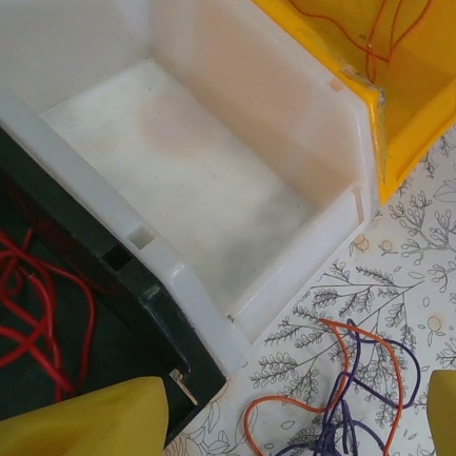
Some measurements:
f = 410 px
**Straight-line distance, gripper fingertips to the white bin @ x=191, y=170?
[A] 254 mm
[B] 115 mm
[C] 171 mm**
C

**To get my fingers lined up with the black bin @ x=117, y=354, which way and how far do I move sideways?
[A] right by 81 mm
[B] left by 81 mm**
B

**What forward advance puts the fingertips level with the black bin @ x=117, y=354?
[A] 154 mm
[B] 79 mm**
B

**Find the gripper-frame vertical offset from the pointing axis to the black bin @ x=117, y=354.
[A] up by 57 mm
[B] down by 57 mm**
B

